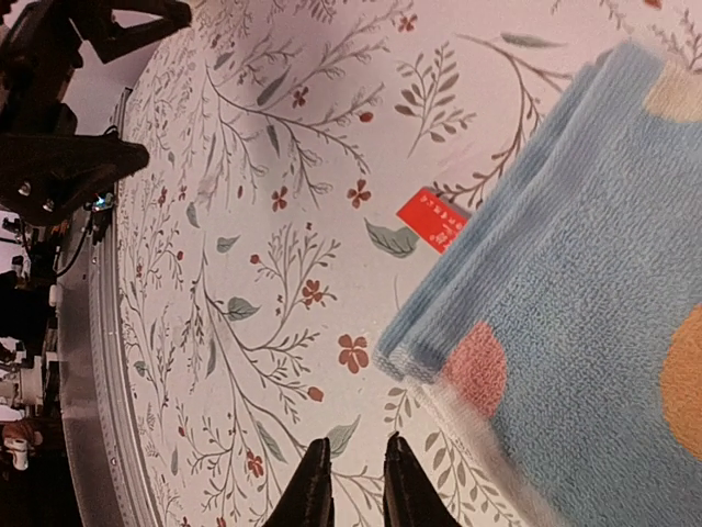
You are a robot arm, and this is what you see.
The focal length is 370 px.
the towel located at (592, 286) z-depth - 9 centimetres
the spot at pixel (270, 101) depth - 22 centimetres
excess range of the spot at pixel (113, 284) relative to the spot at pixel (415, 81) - 23 centimetres
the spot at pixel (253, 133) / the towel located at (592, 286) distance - 21 centimetres
